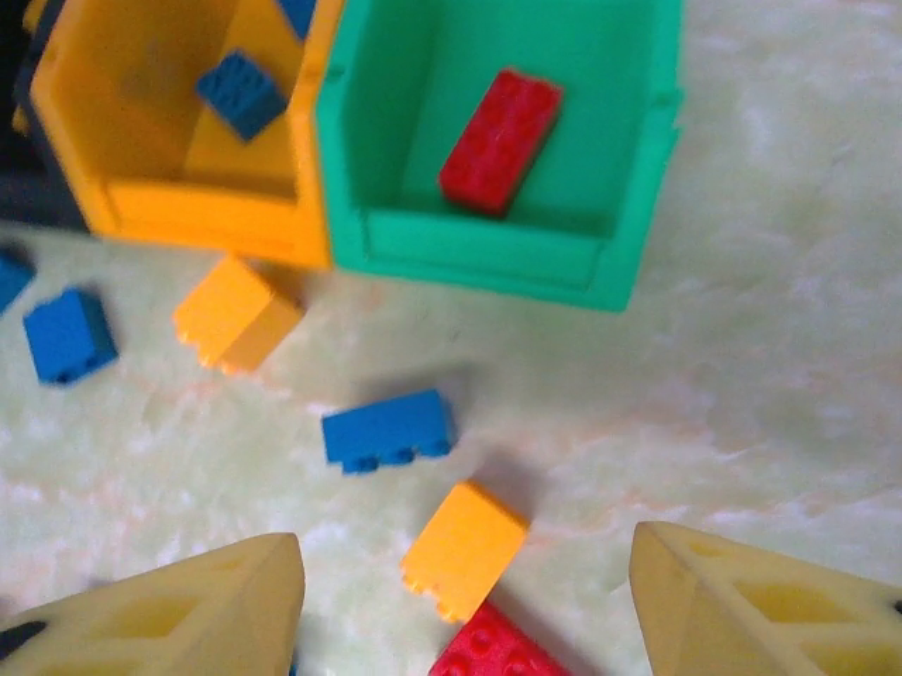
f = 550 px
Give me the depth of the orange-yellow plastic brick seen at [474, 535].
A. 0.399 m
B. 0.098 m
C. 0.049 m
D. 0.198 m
D
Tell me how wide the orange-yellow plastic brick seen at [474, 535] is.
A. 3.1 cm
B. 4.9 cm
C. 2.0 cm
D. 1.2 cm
A
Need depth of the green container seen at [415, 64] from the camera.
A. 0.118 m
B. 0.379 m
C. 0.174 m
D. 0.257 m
D
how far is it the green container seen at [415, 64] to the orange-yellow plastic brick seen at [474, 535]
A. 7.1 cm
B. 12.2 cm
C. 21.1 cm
C
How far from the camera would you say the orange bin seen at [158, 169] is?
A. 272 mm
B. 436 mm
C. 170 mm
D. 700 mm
A
